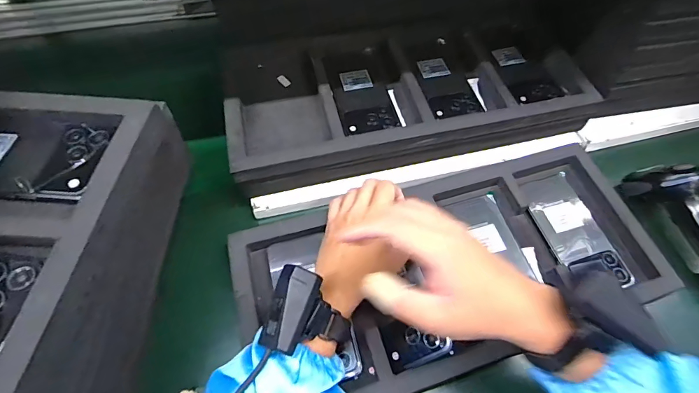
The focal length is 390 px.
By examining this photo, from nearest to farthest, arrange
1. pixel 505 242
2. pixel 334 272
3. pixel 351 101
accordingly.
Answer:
pixel 334 272, pixel 505 242, pixel 351 101

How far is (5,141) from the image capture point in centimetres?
34.5

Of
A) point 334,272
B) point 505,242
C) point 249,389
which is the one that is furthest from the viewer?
point 505,242

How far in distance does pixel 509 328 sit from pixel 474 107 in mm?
326

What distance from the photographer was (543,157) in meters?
0.515

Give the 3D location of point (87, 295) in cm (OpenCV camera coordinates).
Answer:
(-18.6, 7.0, 29.5)

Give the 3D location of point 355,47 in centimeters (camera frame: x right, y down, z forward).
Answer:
(1.0, -22.1, 57.1)

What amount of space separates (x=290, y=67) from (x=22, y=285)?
394 millimetres

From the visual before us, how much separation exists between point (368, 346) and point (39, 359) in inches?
10.19

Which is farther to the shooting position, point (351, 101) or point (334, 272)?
point (351, 101)

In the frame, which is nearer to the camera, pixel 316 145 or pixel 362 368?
pixel 362 368

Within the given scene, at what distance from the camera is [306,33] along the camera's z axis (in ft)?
1.859

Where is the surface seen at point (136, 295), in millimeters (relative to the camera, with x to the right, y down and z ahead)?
(-201, 93, 390)

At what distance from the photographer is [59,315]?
27.0cm

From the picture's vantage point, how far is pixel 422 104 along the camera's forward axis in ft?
1.642

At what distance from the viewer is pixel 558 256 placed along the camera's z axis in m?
0.454

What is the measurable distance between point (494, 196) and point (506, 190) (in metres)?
0.018

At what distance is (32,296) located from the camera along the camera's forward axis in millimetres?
266

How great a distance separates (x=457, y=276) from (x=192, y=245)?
1.098 feet

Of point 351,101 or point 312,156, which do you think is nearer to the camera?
point 312,156

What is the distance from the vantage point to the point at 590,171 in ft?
1.615

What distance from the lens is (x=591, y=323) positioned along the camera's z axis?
0.831 ft

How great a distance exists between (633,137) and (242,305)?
0.576 metres
